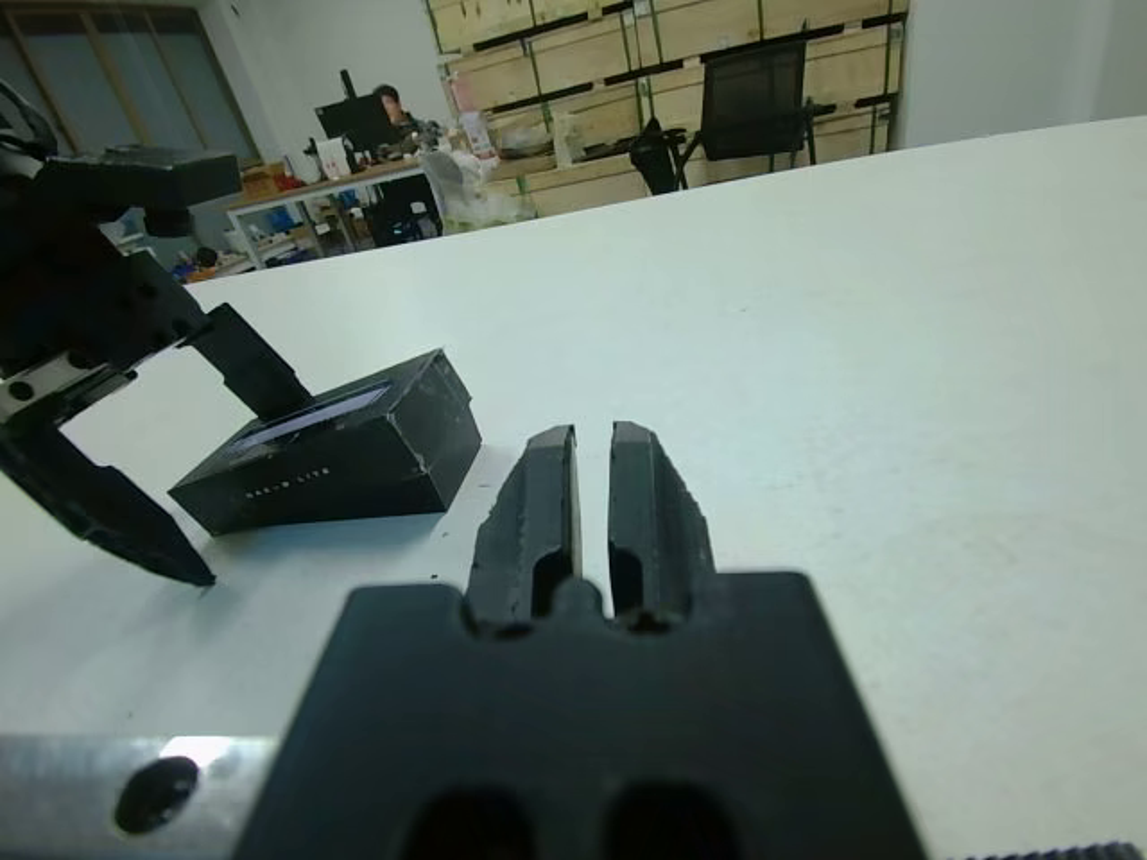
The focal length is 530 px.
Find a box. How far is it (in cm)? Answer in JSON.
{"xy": [341, 479], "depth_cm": 21.3}
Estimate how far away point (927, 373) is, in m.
0.23
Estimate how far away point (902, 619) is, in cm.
14.1
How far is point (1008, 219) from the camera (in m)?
0.35
